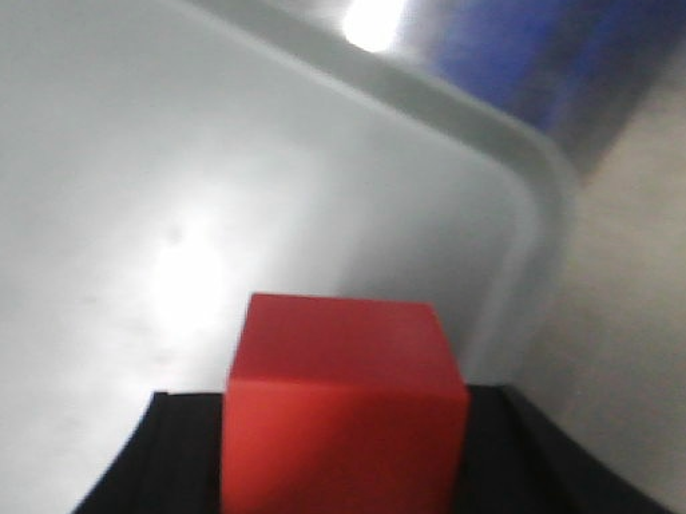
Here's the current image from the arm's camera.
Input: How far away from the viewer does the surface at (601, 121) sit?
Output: 0.231 m
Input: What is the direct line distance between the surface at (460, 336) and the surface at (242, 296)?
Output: 0.074 m
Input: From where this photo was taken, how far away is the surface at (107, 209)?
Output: 0.218 m
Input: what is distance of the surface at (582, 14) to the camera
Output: 0.231 m
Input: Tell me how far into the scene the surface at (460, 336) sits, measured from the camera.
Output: 0.224 m
